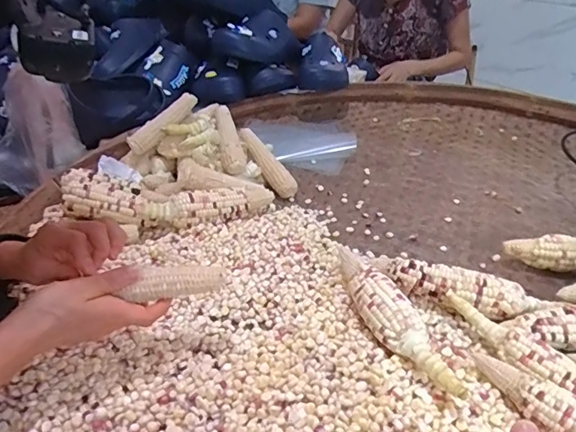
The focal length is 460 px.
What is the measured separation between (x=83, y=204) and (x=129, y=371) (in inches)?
11.04

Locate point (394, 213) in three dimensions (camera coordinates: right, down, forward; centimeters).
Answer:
(17.3, -0.3, 75.6)

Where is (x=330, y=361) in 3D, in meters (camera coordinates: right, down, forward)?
(0.043, 0.146, 0.465)

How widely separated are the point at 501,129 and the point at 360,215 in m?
0.501

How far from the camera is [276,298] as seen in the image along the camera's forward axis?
55.8cm

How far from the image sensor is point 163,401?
438 millimetres

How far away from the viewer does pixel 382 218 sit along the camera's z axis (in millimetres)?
741

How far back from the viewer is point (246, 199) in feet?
2.362

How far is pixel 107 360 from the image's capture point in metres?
0.475

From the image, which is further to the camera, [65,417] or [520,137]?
[520,137]

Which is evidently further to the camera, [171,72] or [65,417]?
[171,72]

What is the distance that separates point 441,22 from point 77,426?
1.463m

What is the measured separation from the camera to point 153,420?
42.1cm

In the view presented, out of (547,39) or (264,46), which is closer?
(264,46)

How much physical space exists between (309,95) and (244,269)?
0.584 meters

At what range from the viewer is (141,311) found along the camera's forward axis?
0.423 m

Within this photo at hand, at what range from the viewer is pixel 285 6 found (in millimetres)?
1842

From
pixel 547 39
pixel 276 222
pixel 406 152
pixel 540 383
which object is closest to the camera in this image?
pixel 540 383

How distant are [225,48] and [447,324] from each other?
752 mm

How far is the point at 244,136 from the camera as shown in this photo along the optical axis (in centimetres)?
84.5

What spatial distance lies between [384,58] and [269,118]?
27.50 inches

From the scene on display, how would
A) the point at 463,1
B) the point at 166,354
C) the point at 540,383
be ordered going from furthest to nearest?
1. the point at 463,1
2. the point at 166,354
3. the point at 540,383

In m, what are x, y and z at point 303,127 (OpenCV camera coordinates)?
(0.035, -0.201, 1.055)
